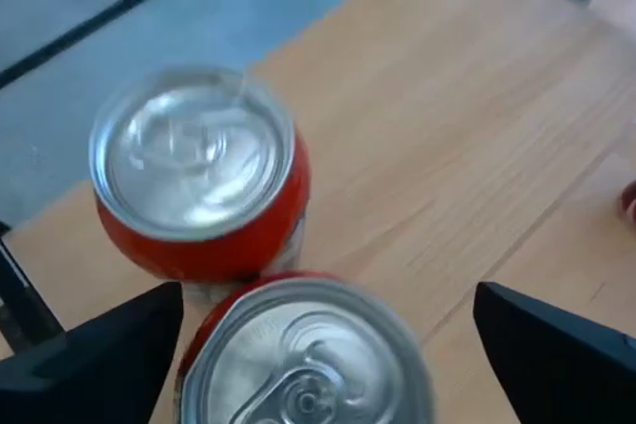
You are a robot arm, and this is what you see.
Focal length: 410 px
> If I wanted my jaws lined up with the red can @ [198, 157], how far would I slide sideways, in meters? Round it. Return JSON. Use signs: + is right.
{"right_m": -0.03}
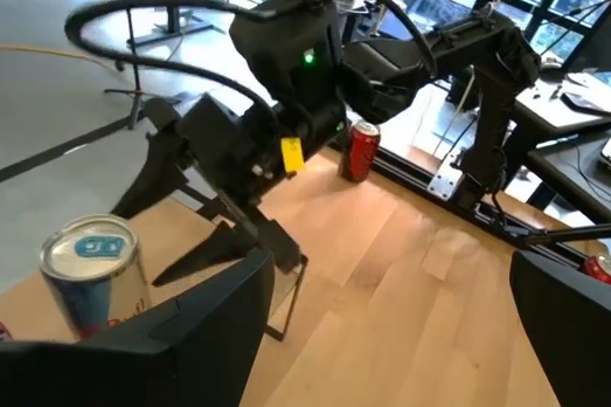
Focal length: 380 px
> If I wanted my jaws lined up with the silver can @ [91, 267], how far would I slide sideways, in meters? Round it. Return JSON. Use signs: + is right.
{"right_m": -0.16}
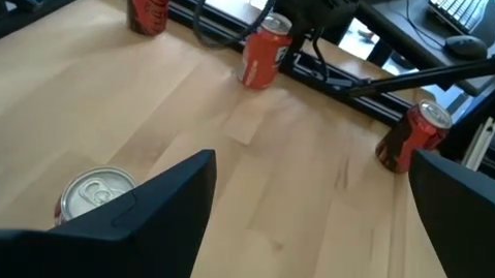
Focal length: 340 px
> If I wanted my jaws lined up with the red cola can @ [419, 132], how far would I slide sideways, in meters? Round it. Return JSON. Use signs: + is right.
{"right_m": 0.19}
